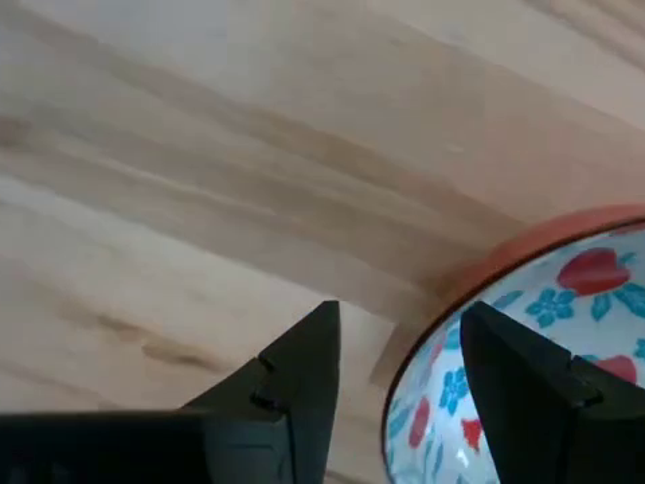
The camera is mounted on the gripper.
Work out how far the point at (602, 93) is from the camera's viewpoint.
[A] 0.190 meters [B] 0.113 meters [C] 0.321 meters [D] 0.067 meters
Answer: [B]
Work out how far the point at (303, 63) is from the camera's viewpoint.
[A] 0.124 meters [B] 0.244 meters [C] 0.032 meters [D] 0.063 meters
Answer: [A]
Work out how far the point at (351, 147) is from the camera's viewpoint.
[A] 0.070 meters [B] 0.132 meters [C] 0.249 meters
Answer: [B]
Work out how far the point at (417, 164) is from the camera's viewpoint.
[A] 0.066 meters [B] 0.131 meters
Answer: [B]
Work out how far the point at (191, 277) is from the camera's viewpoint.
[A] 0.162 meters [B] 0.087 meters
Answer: [A]
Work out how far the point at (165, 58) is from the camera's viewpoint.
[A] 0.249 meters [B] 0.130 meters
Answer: [B]
